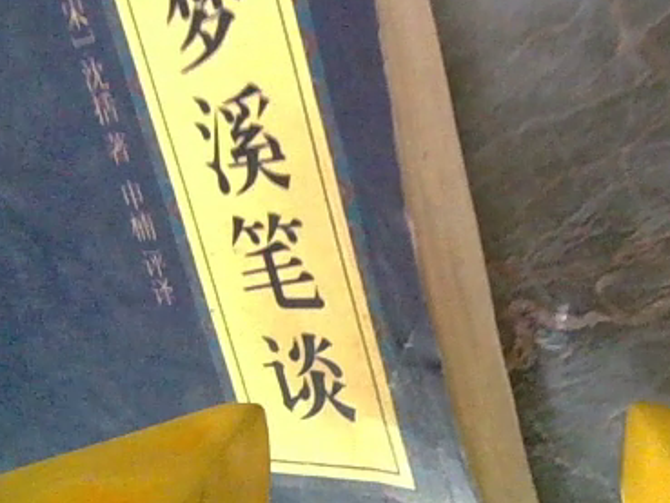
To place the book at (135, 184) at the horizontal centre of the image, should we move it left or right?

Right.

Advancing 10 millimetres: do the gripper fingertips stop short of the book at (135, 184)? (yes/no)

Yes.

Approaching the book at (135, 184): gripper up or down in frame?

Up.

